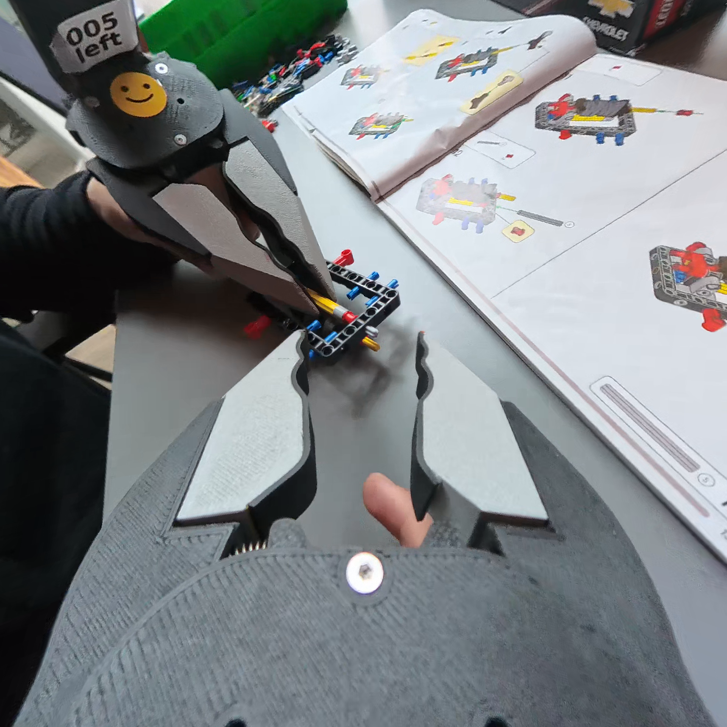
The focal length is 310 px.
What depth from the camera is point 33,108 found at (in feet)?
9.312

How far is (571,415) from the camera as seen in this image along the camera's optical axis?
0.453 ft

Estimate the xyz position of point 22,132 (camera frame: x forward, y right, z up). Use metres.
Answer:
(3.328, -3.724, 2.518)

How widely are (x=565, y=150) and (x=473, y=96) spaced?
0.090 metres

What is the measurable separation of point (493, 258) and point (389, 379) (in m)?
0.095

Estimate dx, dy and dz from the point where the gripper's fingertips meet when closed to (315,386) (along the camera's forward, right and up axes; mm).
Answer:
(39, -30, -29)

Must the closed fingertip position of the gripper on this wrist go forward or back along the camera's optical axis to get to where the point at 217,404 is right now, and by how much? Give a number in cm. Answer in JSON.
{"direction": "back", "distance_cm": 6.2}

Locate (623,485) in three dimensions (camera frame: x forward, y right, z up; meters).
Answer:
(0.122, 0.104, -0.049)

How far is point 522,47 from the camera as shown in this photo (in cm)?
23.4

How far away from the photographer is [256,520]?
0.207 ft

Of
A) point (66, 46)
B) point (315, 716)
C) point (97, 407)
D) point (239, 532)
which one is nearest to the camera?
point (315, 716)

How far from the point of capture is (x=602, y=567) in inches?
2.14

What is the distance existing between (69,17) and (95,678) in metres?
0.219

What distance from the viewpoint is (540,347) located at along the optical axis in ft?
0.494

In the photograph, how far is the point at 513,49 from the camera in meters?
0.239

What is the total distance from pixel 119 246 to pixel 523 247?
329 mm

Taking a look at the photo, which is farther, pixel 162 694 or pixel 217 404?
pixel 217 404

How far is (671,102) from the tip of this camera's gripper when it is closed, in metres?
0.234

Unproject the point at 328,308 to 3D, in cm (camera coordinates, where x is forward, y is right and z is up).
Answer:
(17.4, -2.0, 3.1)

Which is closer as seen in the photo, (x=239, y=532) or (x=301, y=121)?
(x=239, y=532)

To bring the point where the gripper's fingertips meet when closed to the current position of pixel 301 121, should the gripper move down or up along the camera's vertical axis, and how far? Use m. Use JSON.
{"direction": "up", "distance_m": 0.259}

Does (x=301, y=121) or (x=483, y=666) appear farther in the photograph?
(x=301, y=121)

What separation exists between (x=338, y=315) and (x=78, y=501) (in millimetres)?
241

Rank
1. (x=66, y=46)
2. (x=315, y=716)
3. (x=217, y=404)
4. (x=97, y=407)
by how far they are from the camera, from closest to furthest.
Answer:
(x=315, y=716)
(x=217, y=404)
(x=66, y=46)
(x=97, y=407)

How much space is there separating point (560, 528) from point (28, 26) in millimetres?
246

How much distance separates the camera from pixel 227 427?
0.271 ft

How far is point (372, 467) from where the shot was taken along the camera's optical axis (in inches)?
6.24
